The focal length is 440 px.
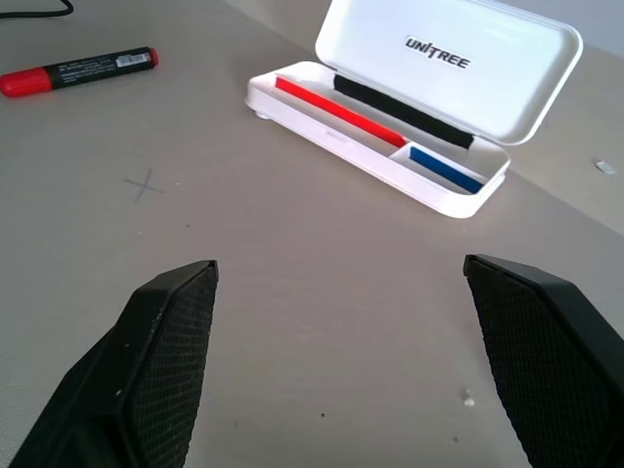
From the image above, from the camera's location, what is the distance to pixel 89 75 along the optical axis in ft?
1.151

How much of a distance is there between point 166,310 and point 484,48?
0.308 metres

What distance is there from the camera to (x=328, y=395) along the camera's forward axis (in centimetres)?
18.9

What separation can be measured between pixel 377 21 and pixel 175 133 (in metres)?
0.178

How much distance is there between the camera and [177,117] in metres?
0.333

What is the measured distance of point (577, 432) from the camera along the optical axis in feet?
0.210

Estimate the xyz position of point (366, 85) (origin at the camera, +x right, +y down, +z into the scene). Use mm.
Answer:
(45, -124, 367)

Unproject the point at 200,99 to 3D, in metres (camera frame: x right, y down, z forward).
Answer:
(-0.091, -0.109, 0.356)

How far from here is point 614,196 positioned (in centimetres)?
32.3

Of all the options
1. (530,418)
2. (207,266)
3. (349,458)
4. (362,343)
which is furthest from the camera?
(362,343)

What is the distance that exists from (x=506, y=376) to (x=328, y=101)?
30.2 centimetres

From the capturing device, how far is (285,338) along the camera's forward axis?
0.207 m

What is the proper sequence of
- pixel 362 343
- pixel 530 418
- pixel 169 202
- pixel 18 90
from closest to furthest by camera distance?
pixel 530 418, pixel 362 343, pixel 169 202, pixel 18 90

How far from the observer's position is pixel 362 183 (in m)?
0.299

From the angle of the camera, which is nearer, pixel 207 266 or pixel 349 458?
pixel 207 266

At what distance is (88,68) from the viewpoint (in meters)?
0.350

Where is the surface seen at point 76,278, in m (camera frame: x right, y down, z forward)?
(-0.118, 0.022, 0.217)

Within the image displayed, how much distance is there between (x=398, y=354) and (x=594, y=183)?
0.766 ft

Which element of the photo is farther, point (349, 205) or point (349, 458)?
point (349, 205)

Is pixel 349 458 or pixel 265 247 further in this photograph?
pixel 265 247

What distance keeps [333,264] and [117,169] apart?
152 millimetres

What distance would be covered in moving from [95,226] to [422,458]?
202mm

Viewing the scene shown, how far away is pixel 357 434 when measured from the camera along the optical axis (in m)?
0.178
